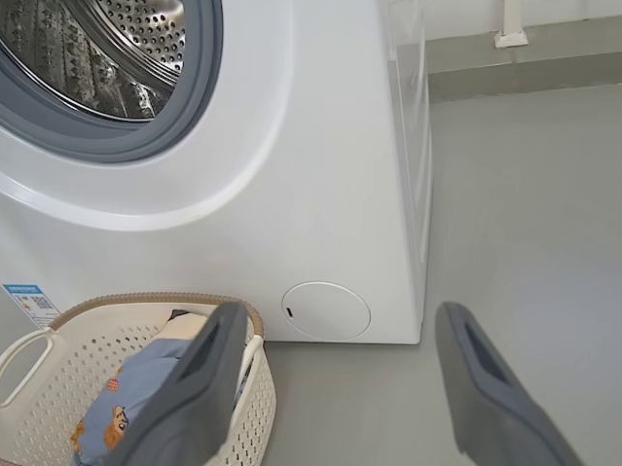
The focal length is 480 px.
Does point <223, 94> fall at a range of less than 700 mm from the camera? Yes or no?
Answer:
Yes
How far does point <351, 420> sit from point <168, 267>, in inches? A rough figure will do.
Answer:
10 in
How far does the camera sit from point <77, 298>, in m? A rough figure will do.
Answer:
0.65 m
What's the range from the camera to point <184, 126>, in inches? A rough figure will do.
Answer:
18 in
